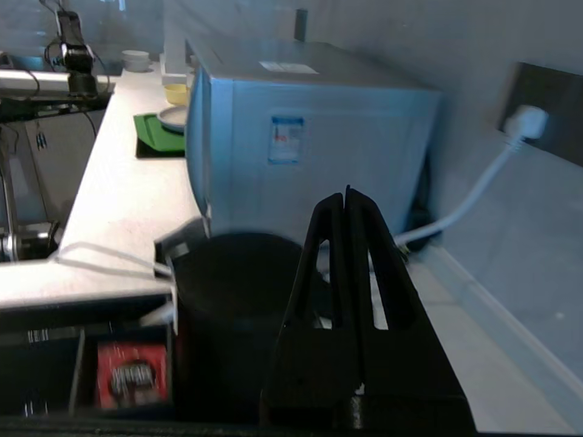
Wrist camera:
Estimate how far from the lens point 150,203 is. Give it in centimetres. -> Approx. 76.2 centimetres.
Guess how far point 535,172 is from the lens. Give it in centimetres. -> Approx. 46.5 centimetres.
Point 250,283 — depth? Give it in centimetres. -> Approx. 30.3 centimetres.
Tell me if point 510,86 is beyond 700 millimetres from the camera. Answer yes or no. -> No.
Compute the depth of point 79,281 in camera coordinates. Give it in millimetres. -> Approx. 554 millimetres.
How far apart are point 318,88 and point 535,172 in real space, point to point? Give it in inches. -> Approx. 11.5 inches.
